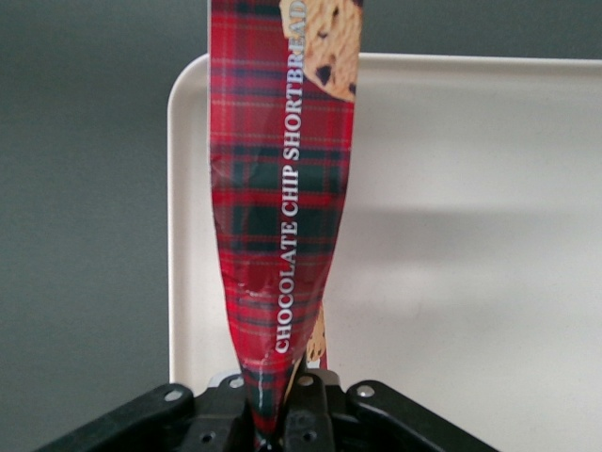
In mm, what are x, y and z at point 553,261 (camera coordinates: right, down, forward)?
(149, 18, 216)

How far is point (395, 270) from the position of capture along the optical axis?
0.719 feet

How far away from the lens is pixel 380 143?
0.706ft

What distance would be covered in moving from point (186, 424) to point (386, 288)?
14.5 cm

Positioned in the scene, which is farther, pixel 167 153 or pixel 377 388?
pixel 167 153

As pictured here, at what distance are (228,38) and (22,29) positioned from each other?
0.693 ft

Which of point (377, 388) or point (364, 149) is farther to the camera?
point (364, 149)

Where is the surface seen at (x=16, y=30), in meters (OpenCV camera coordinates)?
(-0.168, -0.117, 0.214)

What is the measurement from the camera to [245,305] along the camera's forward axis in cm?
9.6

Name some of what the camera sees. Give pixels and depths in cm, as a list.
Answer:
- box [280, 217]: 9.0 cm
- tray [470, 235]: 21.7 cm

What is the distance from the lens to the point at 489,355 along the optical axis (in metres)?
0.222

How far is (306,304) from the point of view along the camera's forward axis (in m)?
0.099

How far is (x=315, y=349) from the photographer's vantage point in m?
0.149

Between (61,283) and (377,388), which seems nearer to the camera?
(377,388)

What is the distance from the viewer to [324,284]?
0.101 metres

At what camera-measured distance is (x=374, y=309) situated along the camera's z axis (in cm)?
22.1

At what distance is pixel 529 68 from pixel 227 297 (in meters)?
0.219

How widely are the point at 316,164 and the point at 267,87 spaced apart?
21 millimetres
